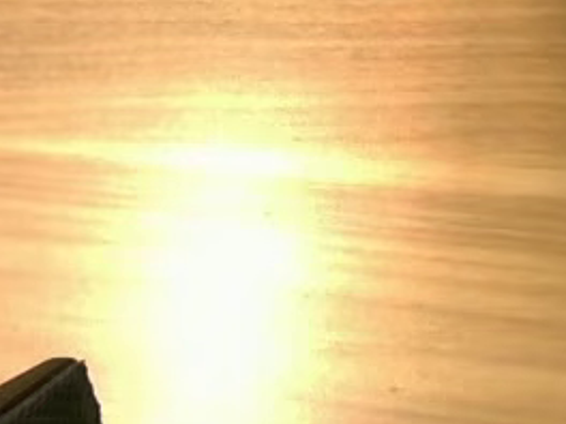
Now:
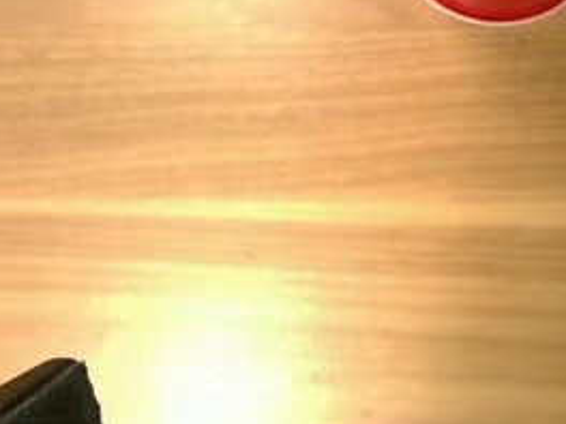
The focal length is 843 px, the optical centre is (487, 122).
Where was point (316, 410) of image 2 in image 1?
[336, 384]
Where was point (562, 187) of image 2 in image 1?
out of view
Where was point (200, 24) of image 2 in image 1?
out of view
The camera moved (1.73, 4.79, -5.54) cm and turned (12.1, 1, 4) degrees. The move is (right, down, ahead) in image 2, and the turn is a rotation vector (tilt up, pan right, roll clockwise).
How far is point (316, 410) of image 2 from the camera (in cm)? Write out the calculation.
In image 1: (336, 384)
Lens distortion: small
Corrected for the turn = (336, 384) rotated by (-12.1, -1, -4) degrees = (332, 609)
Disparity in y = 609 - 410 = 199 px
Pixels from centre = 609 - 122 = 487 px
Depth = (focal length * move down - pixels from centre * move ahead) / disparity = (843 * 4.79 - 487 * (-5.54)) / 199 = (4037.97 - (-2697.98)) / 199 = 6735.95 / 199 = 33.8 cm
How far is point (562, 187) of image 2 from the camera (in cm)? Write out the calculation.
In image 1: out of view, so can't triangulate
Depth by eye ~ 36.6 cm
